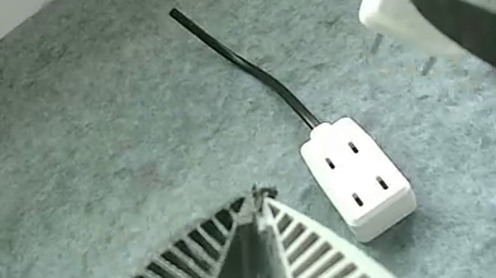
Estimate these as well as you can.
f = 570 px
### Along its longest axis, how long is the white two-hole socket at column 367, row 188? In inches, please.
2.2 inches.

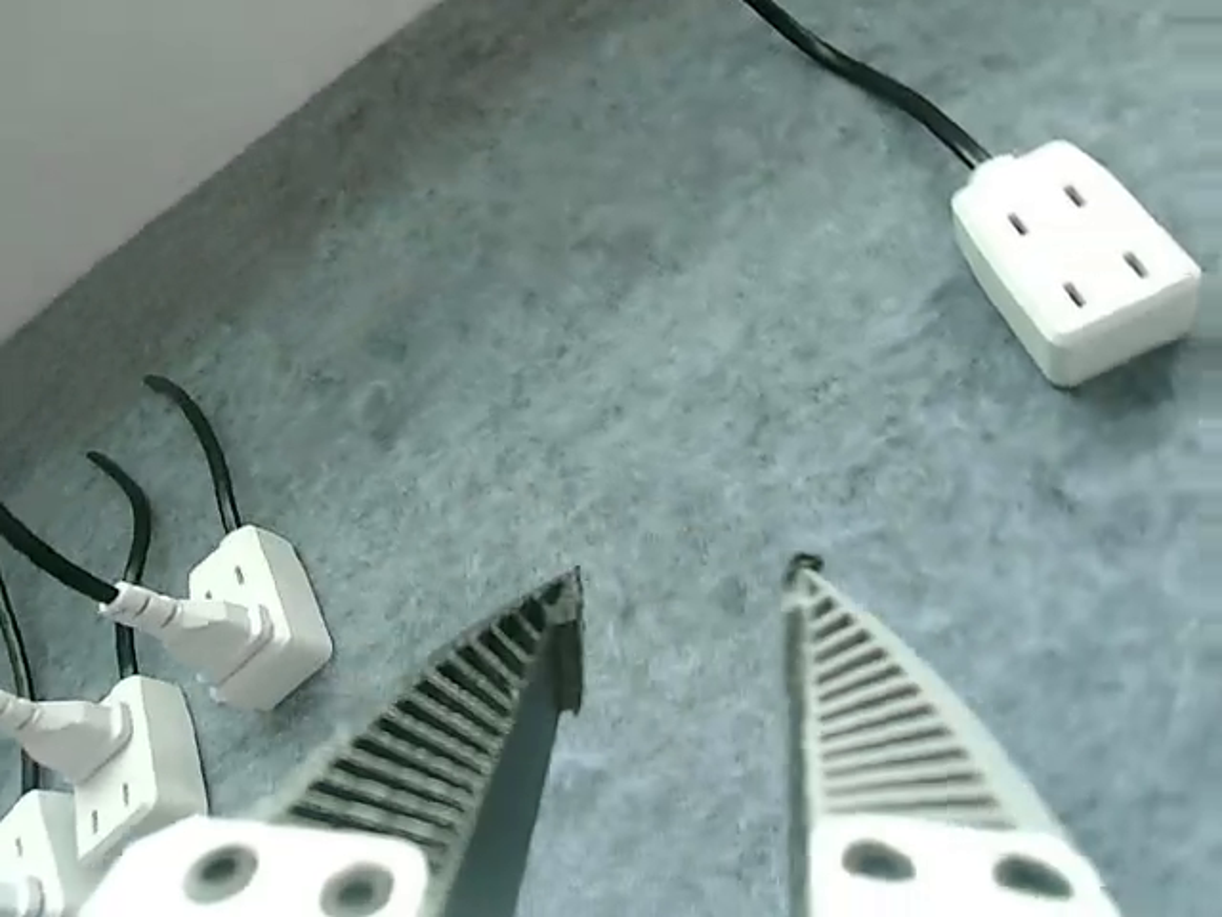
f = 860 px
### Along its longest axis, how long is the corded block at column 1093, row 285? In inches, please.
2.1 inches.

